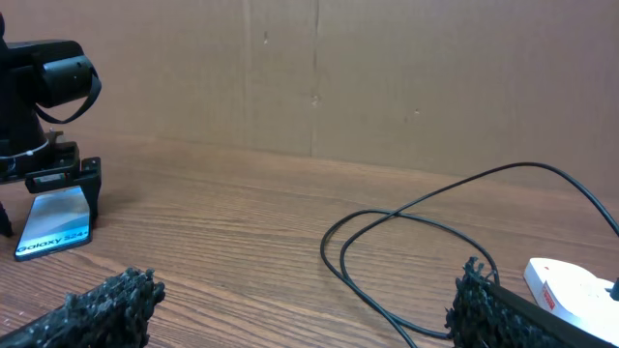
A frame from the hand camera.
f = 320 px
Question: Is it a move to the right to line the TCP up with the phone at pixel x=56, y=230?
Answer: nope

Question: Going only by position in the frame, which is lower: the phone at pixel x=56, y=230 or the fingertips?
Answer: the fingertips

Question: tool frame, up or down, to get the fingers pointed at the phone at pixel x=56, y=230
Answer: down

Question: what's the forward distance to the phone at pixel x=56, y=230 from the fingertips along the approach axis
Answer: 25.7 centimetres

